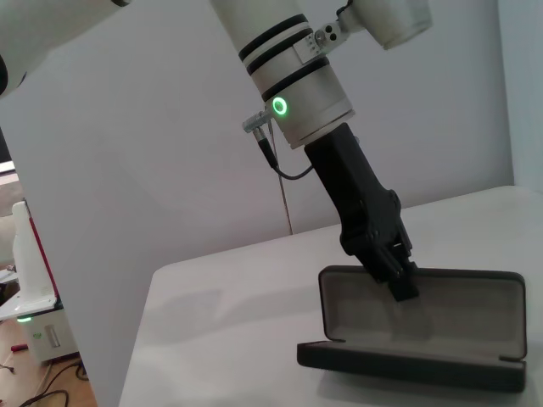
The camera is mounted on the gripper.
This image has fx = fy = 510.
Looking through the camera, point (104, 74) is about 72 cm away.
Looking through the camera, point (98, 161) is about 75 cm away.
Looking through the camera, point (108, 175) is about 76 cm away.
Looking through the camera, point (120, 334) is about 84 cm away.
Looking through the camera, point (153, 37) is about 71 cm away.
